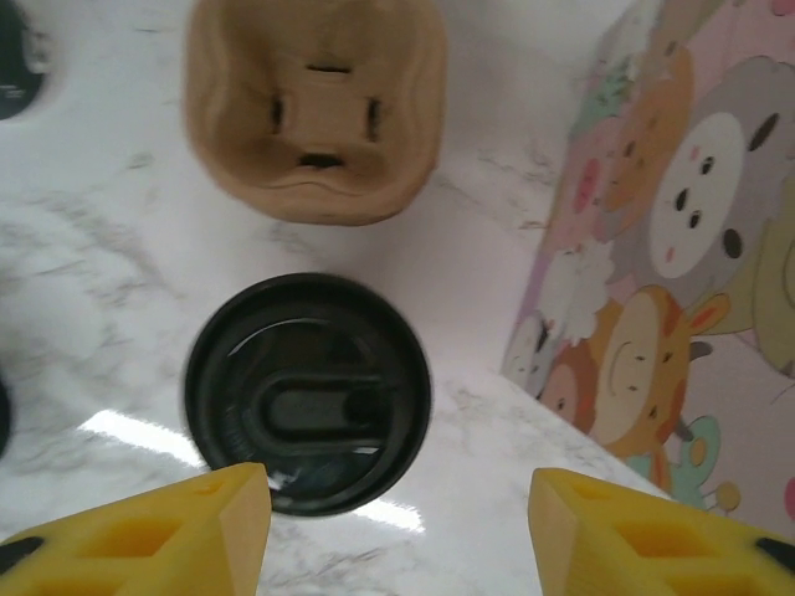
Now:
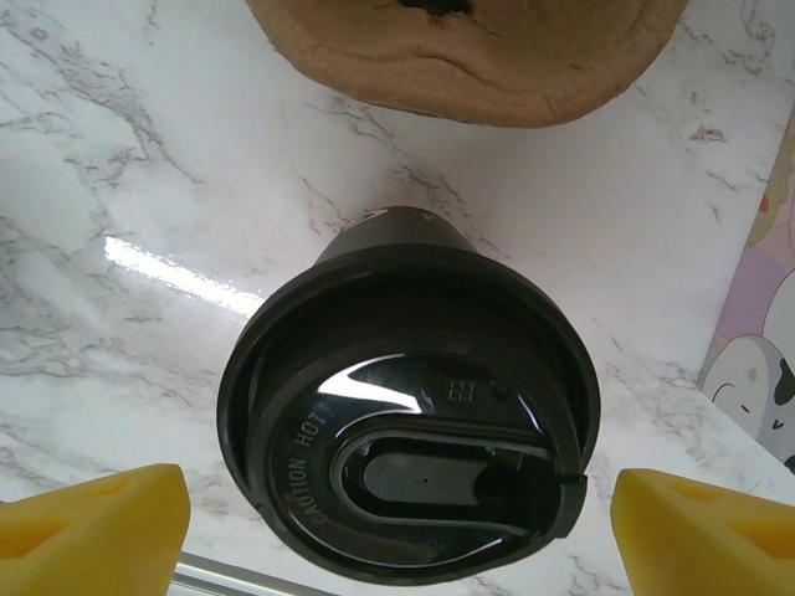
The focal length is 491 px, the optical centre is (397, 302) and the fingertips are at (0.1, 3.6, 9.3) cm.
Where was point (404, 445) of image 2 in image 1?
[294, 384]
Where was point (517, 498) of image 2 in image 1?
[375, 421]
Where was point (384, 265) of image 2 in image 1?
[275, 282]
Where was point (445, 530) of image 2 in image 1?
[333, 453]
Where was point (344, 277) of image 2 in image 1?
[253, 290]
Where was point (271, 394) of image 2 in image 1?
[208, 363]
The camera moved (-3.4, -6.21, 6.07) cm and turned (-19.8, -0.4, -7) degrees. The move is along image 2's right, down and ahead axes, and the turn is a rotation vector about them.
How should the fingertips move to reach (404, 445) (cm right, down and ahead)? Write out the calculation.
Match in image 1: (294, 384)
Lens distortion: small
Corrected for the turn = (294, 384) rotated by (19.8, 0.4, 7) degrees = (298, 200)
Disparity in y = 200 - 445 = -245 px
Pixels from centre = 200 - 302 = -102 px
Depth = (focal length * move down - pixels from centre * move ahead) / disparity = (491 * (-6.21) - (-102) * 6.07) / (-245) = (-3049.11 - (-619.14)) / (-245) = -2429.97 / (-245) = 9.9 cm
Right of the camera = (x - centre x) * depth / focal length = (404 - 397) * 9.9 / 491 = 0.1 cm
Down from the camera = (y - centre y) * depth / focal length = (445 - 302) * 9.9 / 491 = 2.9 cm
From the fingertips = (right, down, depth) - fingertips = (0.1, 2.9, 9.9) - (0.1, 3.6, 9.3) = (0.0, -0.7, 0.6) cm
Between the fingers? maybe
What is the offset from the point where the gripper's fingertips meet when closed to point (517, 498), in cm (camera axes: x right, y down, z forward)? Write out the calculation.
Match in image 1: (375, 421)
Lens distortion: small
Corrected for the turn = (375, 421) rotated by (19.8, 0.4, 7) degrees = (375, 246)
Disparity in y = 246 - 498 = -252 px
Pixels from centre = 246 - 302 = -56 px
Depth = (focal length * move down - pixels from centre * move ahead) / disparity = (491 * (-6.21) - (-56) * 6.07) / (-252) = (-3049.11 - (-339.92)) / (-252) = -2709.19 / (-252) = 10.8 cm
Right of the camera = (x - centre x) * depth / focal length = (517 - 397) * 10.8 / 491 = 2.6 cm
Down from the camera = (y - centre y) * depth / focal length = (498 - 302) * 10.8 / 491 = 4.3 cm
From the fingertips = (right, down, depth) - fingertips = (2.6, 4.3, 10.8) - (0.1, 3.6, 9.3) = (2.5, 0.7, 1.5) cm
Between the fingers? maybe
